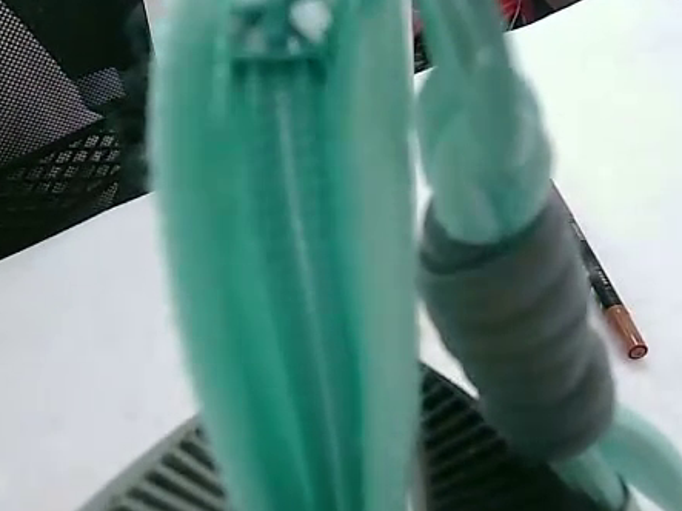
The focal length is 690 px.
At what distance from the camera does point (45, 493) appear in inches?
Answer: ~10.9 inches.
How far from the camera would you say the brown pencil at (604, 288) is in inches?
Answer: ~12.7 inches.
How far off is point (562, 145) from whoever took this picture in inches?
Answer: ~17.3 inches.
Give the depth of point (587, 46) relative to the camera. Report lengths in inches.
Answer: ~22.4 inches.
